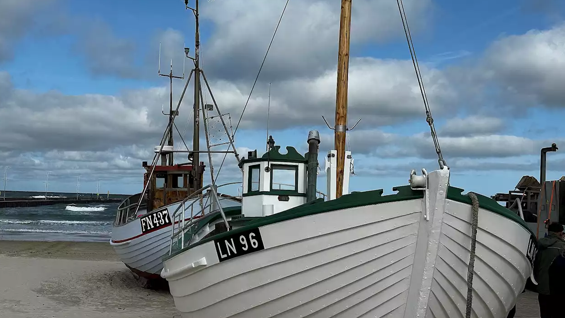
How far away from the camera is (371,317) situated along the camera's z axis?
606cm

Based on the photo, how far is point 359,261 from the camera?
19.4ft

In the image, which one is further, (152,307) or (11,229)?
(11,229)

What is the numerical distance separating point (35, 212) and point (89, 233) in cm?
2920

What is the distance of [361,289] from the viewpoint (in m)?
5.98

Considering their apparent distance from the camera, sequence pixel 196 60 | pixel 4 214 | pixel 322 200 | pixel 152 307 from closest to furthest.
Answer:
pixel 322 200, pixel 152 307, pixel 196 60, pixel 4 214

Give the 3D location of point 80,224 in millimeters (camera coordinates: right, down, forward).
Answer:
(-18866, 6078, 50445)

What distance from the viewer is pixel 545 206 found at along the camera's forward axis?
46.3 ft

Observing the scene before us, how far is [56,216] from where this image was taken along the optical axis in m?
61.5

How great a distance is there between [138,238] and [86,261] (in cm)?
779

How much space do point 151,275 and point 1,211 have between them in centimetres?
6005

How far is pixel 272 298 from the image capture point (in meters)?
6.23

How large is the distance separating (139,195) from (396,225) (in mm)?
13980

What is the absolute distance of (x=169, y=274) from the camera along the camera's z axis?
25.1 ft

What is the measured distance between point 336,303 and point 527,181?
45.5ft

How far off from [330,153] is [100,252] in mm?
20201

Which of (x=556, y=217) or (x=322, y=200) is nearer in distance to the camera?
(x=322, y=200)

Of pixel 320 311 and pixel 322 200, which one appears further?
pixel 322 200

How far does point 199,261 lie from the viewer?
6799 mm

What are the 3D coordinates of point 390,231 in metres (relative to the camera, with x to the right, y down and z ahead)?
(1.17, 0.79, 5.86)

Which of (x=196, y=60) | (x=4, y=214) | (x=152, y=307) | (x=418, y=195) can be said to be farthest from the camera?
(x=4, y=214)

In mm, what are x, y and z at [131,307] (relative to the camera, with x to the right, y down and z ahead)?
(-3314, 3245, 11829)

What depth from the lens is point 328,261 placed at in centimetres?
595
